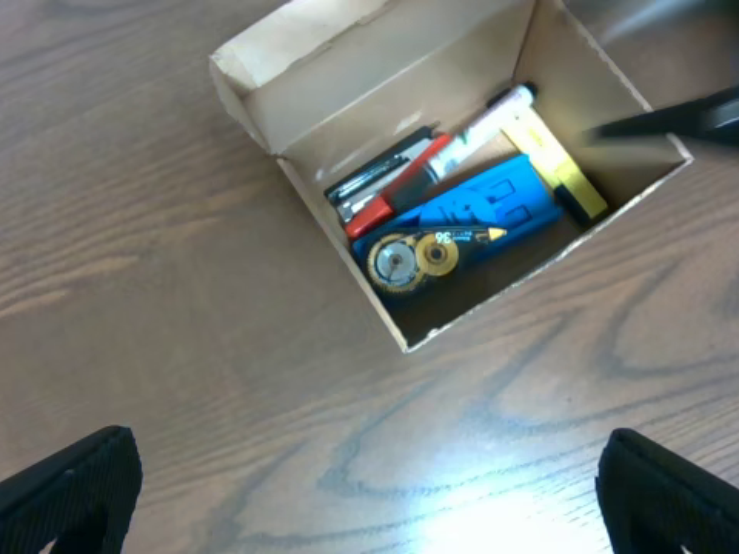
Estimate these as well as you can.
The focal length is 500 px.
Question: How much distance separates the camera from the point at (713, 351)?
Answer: Approx. 34.8 cm.

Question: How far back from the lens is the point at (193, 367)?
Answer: Approx. 37.5 cm.

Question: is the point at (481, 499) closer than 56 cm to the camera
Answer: Yes.

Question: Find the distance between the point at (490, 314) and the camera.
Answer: Approx. 36.5 cm.

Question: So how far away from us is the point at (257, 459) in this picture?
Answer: Approx. 36.1 cm.

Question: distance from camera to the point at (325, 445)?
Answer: Approx. 35.9 cm.

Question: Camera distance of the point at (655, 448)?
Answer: Approx. 8.2 cm.

